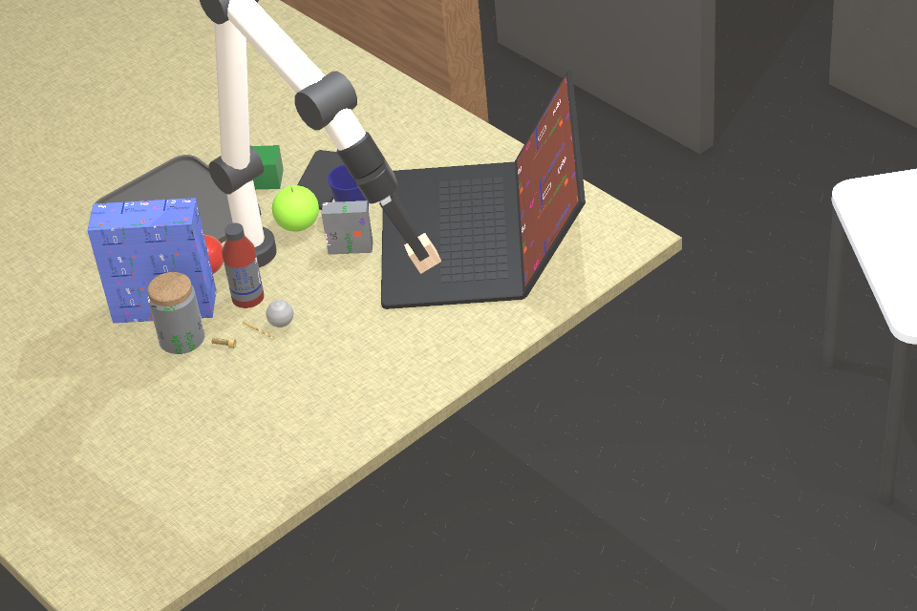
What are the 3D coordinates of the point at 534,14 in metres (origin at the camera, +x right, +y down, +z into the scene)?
(0.184, -0.705, 4.676)

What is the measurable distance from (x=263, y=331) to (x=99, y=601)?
0.573m

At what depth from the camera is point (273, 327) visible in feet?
10.312

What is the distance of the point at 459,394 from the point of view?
2.998 meters

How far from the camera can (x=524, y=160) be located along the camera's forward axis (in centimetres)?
333.6

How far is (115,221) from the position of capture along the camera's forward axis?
3.056 m

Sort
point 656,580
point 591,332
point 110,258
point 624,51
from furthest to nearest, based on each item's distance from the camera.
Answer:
1. point 624,51
2. point 591,332
3. point 656,580
4. point 110,258

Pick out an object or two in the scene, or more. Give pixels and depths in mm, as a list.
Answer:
- ball (279,313): 3112 mm

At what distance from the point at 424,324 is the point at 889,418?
93.6 cm

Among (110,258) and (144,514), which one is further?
(110,258)

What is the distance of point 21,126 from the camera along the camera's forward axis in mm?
3606

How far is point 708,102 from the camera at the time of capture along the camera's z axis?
14.393 ft

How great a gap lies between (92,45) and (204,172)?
50.3cm

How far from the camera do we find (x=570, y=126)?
3157mm

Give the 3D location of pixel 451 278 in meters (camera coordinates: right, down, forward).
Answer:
(-0.012, -0.045, 3.180)

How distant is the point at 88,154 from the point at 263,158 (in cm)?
36.3

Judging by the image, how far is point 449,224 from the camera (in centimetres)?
328.0

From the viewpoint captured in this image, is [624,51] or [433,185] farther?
[624,51]
